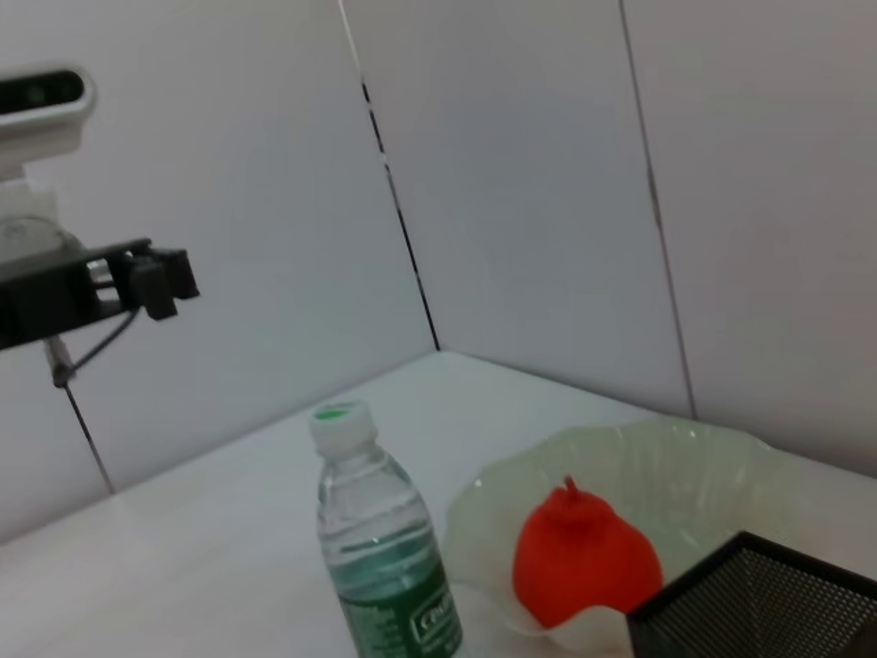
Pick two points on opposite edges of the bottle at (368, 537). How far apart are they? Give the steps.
Real span ≈ 5.8 cm
Edges: (322, 551), (430, 520)
Apparent span = √((430 − 322)² + (551 − 520)²) = 112 px
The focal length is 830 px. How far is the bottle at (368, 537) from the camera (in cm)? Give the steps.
Distance from the camera = focal length × real span ÷ apparent span = 830 × 5.8 ÷ 112 = 43.0 cm
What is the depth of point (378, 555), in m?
0.42
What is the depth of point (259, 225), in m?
0.90
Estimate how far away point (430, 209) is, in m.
0.92
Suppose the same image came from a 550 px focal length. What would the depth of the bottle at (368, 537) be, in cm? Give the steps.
Distance from the camera = focal length × real span ÷ apparent span = 550 × 5.8 ÷ 112 = 28.5 cm
